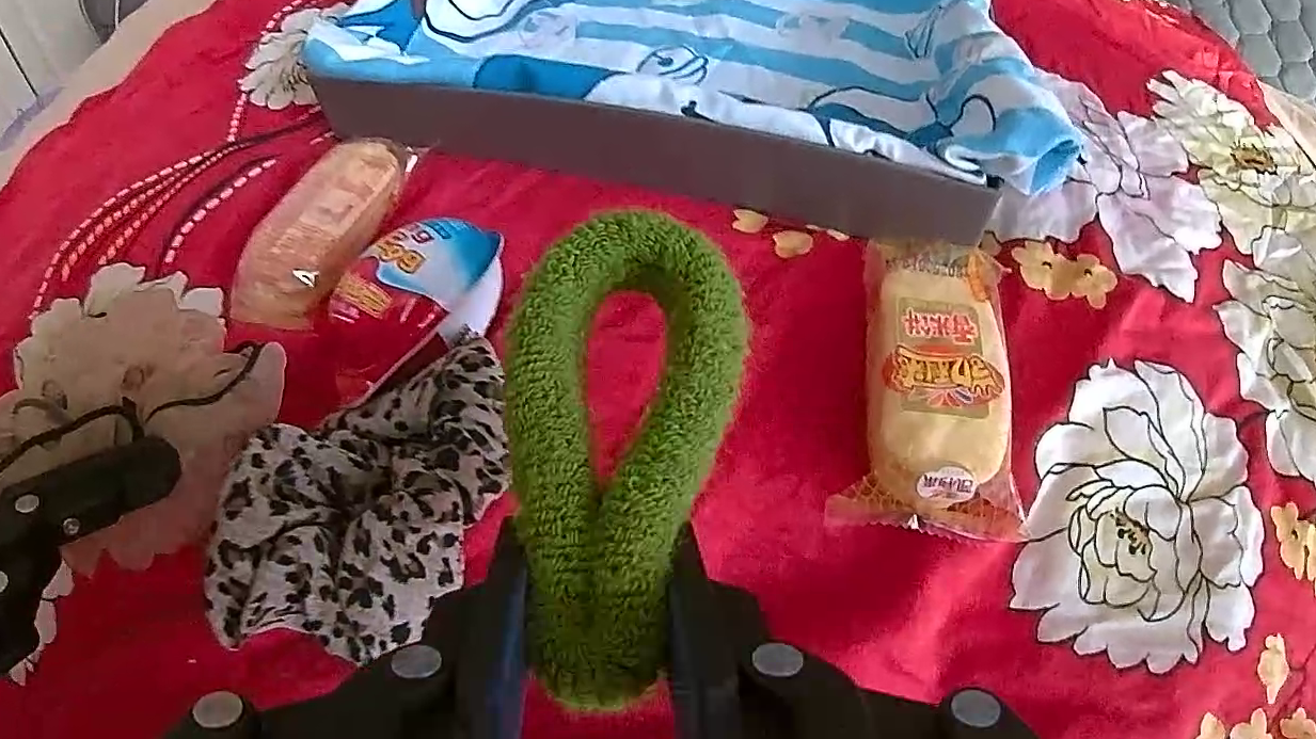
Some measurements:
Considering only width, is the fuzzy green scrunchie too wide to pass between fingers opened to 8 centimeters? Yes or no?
No.
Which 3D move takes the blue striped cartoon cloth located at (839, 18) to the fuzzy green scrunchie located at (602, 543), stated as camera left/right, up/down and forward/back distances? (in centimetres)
12.8 to the left, then 21.5 down, then 19.9 back
